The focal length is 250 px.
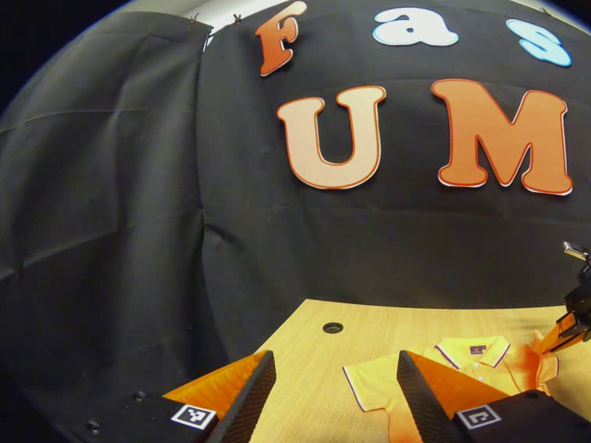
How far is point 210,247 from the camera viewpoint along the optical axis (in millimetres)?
784

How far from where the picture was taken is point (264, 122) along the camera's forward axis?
0.737m

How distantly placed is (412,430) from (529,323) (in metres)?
0.482

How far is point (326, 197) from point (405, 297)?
40.0 centimetres

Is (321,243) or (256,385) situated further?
(321,243)

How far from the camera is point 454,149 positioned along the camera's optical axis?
0.477 m

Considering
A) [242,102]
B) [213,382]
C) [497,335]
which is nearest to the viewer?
[213,382]

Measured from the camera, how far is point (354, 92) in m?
0.569

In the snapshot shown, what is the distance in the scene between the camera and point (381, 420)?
26.3 cm

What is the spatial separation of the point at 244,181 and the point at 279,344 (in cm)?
54.3

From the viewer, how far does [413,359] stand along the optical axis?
0.373 ft

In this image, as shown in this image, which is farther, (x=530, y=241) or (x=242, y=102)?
(x=242, y=102)

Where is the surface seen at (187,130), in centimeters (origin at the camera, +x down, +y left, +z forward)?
(-35.9, 38.0, 74.9)

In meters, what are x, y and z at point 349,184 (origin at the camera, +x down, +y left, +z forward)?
(-0.115, -0.140, 0.645)

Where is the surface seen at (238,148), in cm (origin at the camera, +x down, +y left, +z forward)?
(-26.5, 18.9, 75.2)

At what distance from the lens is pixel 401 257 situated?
614 millimetres

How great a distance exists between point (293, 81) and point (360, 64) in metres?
0.210

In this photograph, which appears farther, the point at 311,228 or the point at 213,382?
the point at 311,228

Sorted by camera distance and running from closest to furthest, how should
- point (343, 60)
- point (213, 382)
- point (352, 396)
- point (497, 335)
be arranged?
point (213, 382), point (352, 396), point (497, 335), point (343, 60)

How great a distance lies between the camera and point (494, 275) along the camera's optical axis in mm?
491

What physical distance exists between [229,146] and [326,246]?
18.77 inches

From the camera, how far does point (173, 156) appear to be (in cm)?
71.7

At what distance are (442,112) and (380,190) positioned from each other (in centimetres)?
28.7
